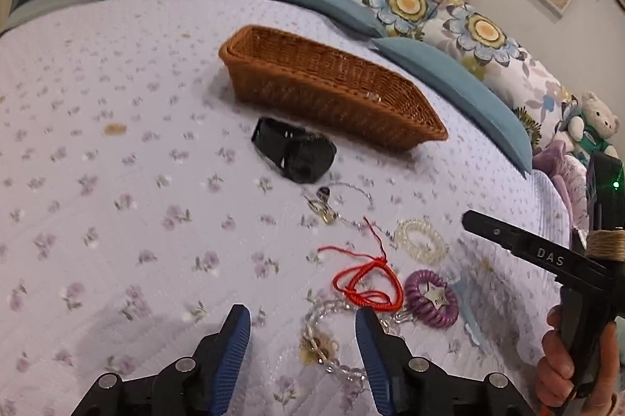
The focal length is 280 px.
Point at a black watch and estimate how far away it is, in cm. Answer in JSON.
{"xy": [304, 155], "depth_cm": 21.0}
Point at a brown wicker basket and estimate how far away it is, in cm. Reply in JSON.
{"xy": [277, 69], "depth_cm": 22.9}
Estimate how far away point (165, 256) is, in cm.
14.0
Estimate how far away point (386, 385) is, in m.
0.071
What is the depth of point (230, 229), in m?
0.170
